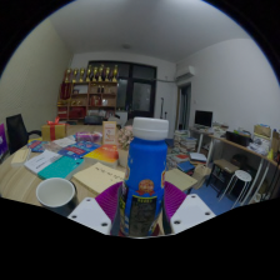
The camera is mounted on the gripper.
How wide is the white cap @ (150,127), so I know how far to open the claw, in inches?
around 0.7 in
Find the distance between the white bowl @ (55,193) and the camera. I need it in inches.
around 5.1 in
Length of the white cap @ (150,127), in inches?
around 1.3 in
